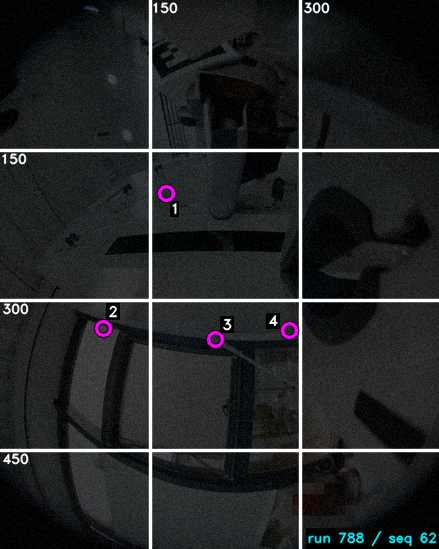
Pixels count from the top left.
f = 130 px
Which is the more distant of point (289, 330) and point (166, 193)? point (289, 330)
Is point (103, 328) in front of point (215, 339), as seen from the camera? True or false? false
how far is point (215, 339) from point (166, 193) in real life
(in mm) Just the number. 519
